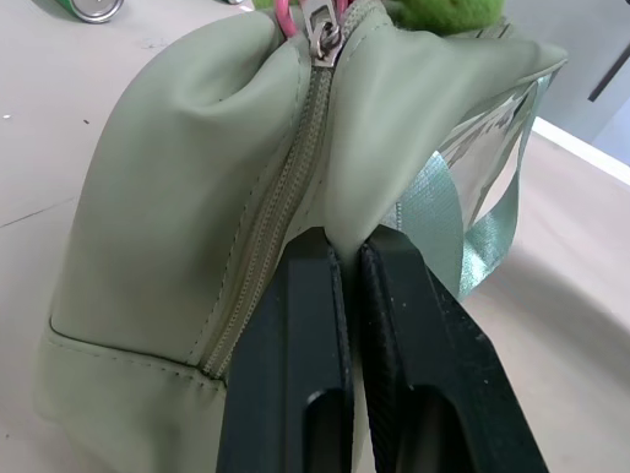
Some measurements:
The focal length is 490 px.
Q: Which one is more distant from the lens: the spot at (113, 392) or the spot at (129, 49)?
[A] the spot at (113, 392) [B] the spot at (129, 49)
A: [B]
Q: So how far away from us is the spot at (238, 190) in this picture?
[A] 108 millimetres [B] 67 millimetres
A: [A]
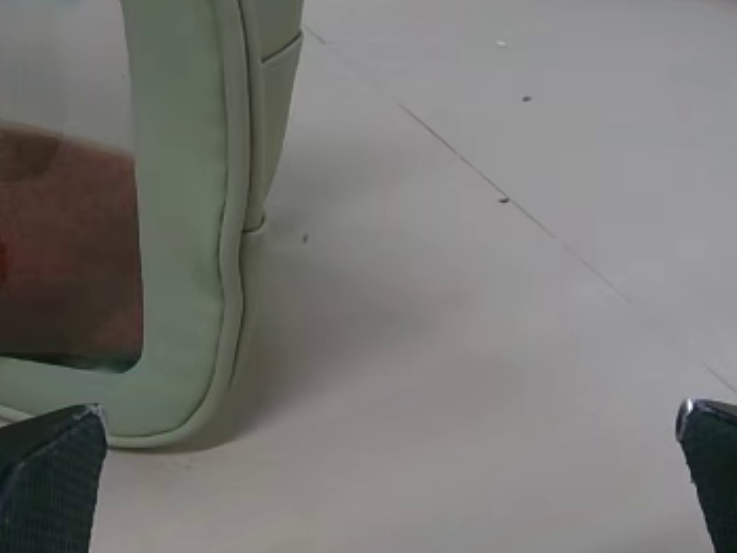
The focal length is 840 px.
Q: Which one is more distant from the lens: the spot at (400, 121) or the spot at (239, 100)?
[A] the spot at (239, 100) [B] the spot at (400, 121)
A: [B]
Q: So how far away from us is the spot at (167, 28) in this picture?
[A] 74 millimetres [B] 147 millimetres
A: [B]
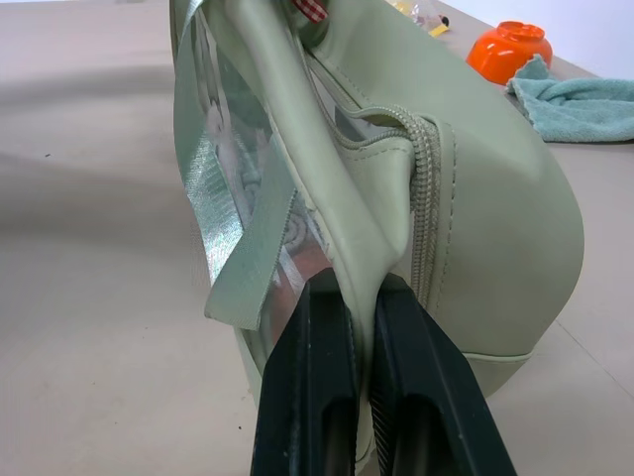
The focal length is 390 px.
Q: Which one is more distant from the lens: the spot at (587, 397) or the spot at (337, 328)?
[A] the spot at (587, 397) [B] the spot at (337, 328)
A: [A]
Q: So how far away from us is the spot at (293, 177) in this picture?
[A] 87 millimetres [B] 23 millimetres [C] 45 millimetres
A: [A]
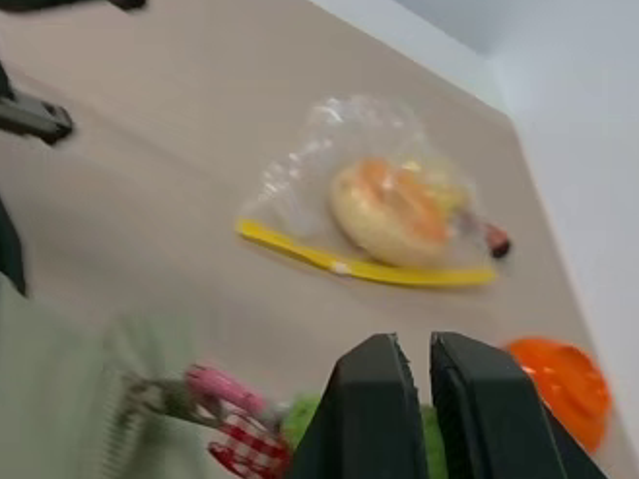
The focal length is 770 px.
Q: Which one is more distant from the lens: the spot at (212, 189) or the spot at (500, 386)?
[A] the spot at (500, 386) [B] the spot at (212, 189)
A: [B]
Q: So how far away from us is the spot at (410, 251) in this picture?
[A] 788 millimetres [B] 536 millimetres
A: [B]
